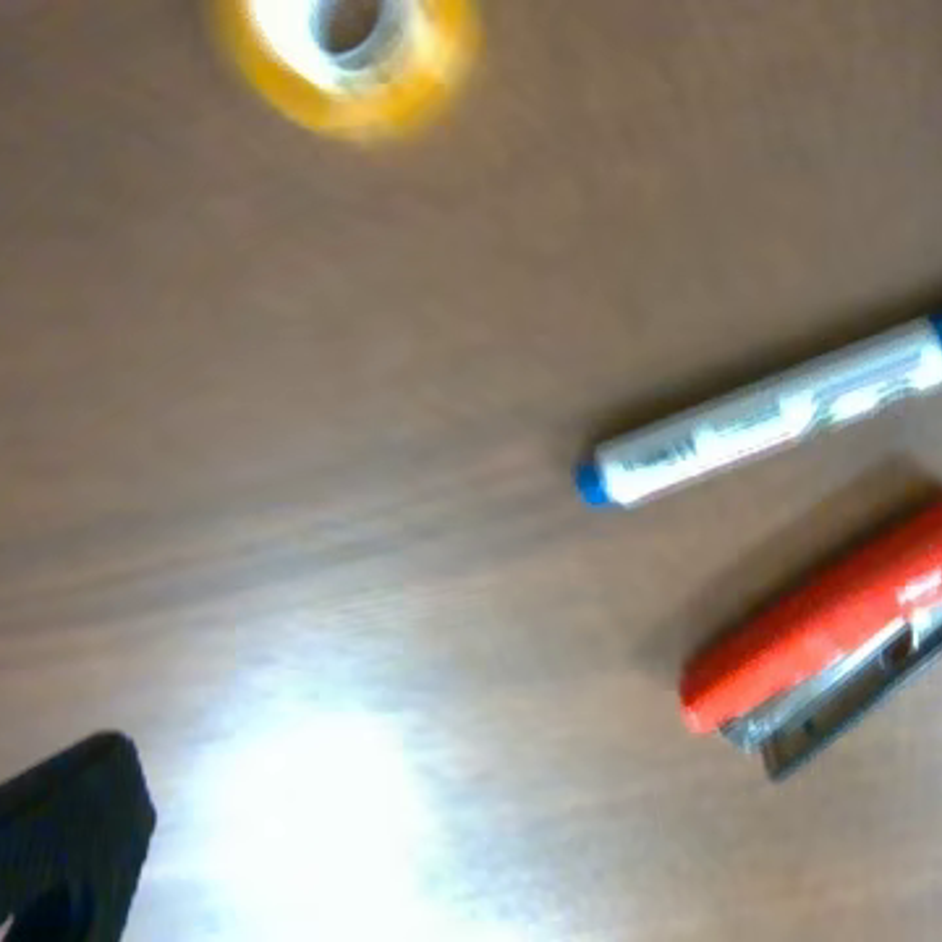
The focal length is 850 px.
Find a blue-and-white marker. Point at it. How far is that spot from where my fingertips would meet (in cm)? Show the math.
Where the fingertips would meet: at (562, 774), depth ≈ 9.5 cm
Blue-and-white marker: at (893, 367), depth ≈ 22.0 cm
Forward = object depth - fingertip depth = 22.0 - 9.5 = 12.5 cm
Right of the fingertips ≈ 8.5 cm
Down from the fingertips ≈ -6.1 cm
Total distance = sqrt(forward^2 + right^2 + down^2) = sqrt(12.5^2 + 8.5^2 + (-6.1)^2) = 16.3 cm
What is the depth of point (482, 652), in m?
0.277
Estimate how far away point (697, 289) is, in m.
0.230
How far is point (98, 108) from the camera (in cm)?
22.0
